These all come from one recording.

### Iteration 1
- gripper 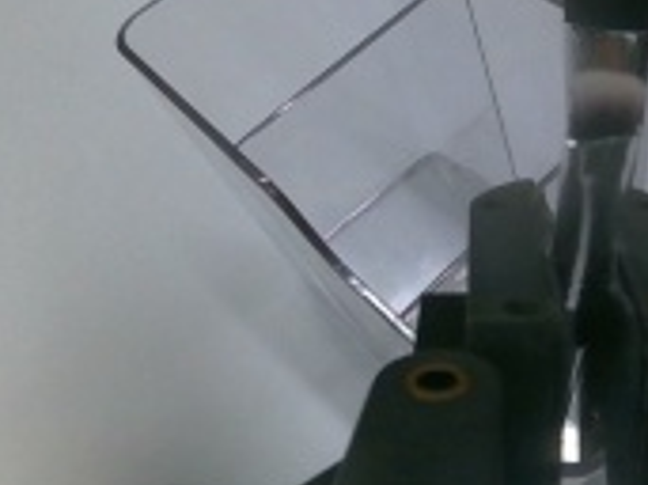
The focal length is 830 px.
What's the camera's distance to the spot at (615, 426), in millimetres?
about 82 mm

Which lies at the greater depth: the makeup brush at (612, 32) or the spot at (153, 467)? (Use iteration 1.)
the spot at (153, 467)


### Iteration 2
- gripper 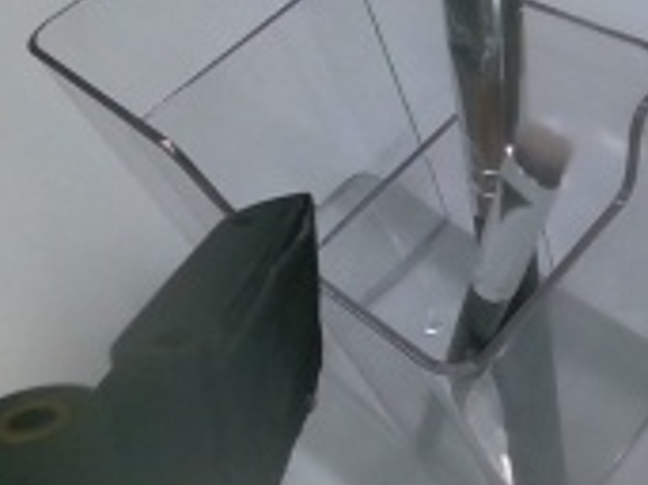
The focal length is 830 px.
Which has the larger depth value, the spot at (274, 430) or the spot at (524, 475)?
the spot at (524, 475)

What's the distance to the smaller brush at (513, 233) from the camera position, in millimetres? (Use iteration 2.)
about 132 mm

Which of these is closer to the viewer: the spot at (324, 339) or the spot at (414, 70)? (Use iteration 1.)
the spot at (414, 70)

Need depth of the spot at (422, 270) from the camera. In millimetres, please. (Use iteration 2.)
about 179 mm

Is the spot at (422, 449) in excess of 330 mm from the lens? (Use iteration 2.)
no

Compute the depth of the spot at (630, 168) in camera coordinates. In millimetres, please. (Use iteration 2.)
about 123 mm

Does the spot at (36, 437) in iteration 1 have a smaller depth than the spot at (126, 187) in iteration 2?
yes

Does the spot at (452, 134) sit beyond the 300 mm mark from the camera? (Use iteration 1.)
no

